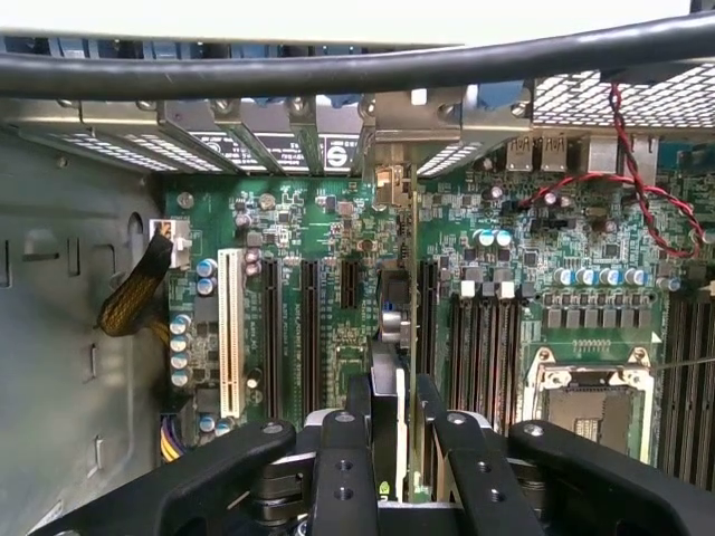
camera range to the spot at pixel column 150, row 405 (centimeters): 22.7
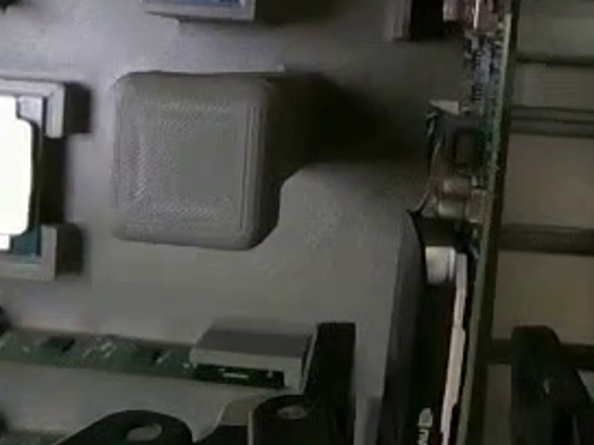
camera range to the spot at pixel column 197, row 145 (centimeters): 14.6
